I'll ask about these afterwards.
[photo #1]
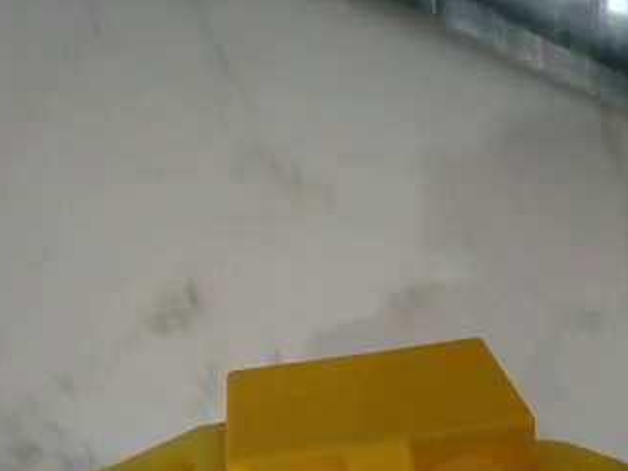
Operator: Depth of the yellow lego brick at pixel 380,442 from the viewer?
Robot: 76 mm.
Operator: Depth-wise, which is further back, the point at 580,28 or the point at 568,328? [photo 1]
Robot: The point at 568,328.
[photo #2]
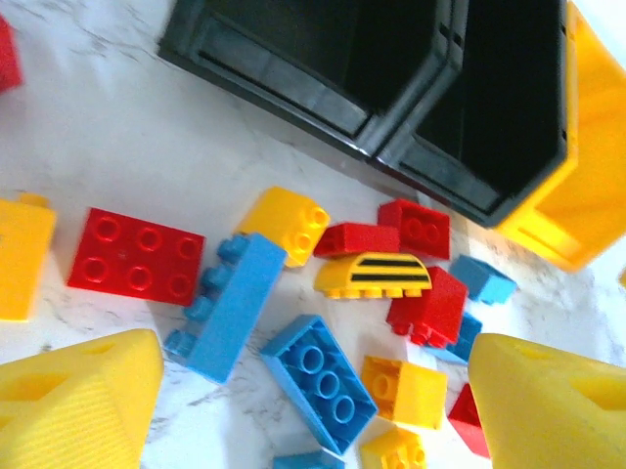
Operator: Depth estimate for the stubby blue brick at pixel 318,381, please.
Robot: 188 mm.
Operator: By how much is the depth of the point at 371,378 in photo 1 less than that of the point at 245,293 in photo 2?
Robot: 76 mm.
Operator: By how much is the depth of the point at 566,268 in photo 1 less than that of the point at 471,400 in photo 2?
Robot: 68 mm.
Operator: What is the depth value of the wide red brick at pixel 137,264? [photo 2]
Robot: 153 mm.
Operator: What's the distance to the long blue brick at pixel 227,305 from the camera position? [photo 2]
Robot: 160 mm.
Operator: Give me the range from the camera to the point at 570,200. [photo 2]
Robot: 342 mm.
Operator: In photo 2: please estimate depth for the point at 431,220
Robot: 255 mm.
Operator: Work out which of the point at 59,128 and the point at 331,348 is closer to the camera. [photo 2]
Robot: The point at 59,128.
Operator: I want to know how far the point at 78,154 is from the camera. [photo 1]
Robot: 166 mm.
